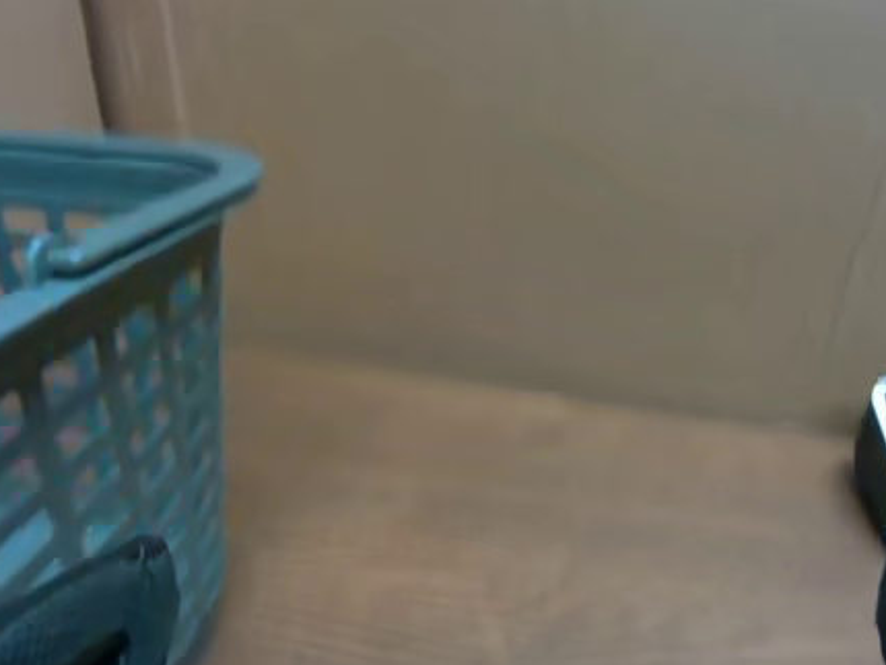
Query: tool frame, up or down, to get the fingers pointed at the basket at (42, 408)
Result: Down.
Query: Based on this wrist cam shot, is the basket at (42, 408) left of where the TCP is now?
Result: Yes.
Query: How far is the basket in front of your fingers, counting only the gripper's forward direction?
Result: ~10.8 centimeters.
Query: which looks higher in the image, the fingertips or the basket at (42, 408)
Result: The basket at (42, 408).
